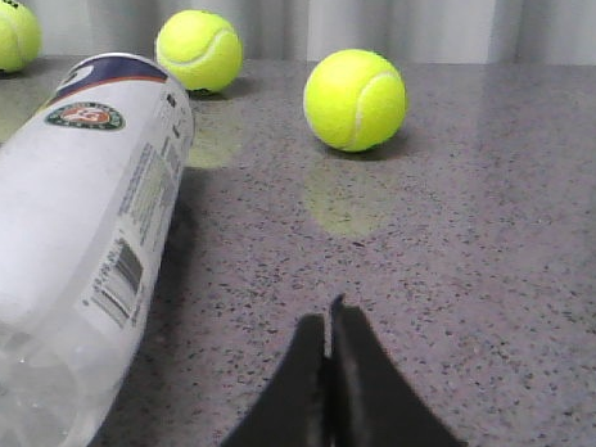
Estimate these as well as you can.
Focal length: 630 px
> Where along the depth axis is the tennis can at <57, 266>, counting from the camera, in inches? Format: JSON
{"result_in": 7.1}
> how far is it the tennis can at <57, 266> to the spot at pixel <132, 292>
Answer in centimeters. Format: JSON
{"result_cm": 2.7}
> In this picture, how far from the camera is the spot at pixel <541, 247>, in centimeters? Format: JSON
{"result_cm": 31.9}
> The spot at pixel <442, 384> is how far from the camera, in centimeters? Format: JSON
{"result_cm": 23.2}
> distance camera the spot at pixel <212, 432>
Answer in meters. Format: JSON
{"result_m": 0.213}
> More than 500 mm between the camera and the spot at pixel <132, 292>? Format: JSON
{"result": false}
